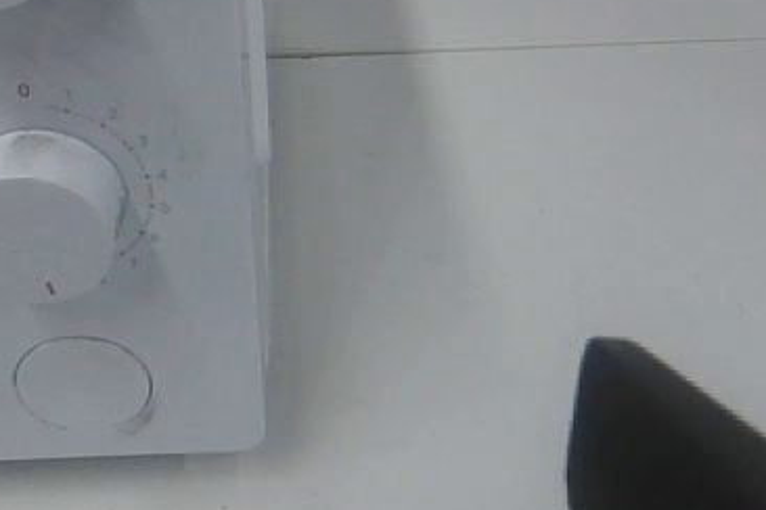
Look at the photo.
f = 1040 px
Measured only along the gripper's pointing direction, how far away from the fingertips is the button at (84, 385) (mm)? 131
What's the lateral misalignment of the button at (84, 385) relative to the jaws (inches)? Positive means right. -1.8
